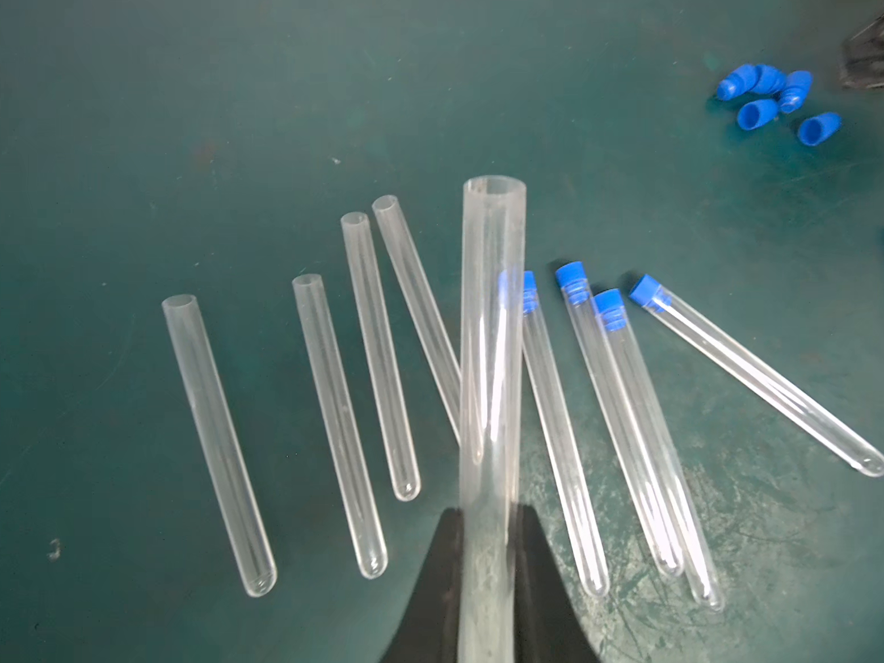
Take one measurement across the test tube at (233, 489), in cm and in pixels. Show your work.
True size ≈ 15.2 cm
Edge pixels: (176, 295), (264, 594)
Apparent size = sqrt((264 - 176)^2 + (594 - 295)^2) = 312 px
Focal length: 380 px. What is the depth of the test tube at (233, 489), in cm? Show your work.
Distance = focal length * true size / apparent size = 380 * 15.2 / 312 = 18.5 cm
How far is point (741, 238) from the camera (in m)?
0.232
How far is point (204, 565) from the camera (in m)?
0.183
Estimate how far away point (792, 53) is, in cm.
26.2
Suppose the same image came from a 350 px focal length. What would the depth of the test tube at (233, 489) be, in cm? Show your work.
Distance = focal length * true size / apparent size = 350 * 15.2 / 312 = 17.1 cm
